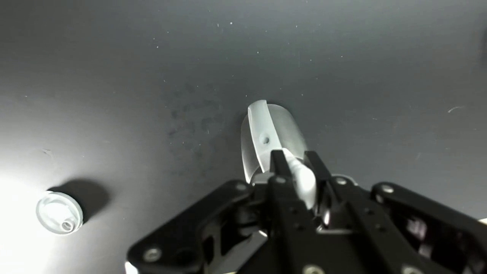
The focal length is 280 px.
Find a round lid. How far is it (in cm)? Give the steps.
Location: (58, 208)
Edge pixels: (41, 198), (78, 228)
Span in the image = sqrt((78 - 41)^2 + (228 - 198)^2) = 48 px
Actual span: about 8.6 cm
Distance from the camera = focal length * actual span / span in the image = 280 * 8.6 / 48 = 50.2 cm
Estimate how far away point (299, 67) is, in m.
0.453
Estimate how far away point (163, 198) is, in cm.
53.6
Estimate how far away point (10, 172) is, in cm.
50.8
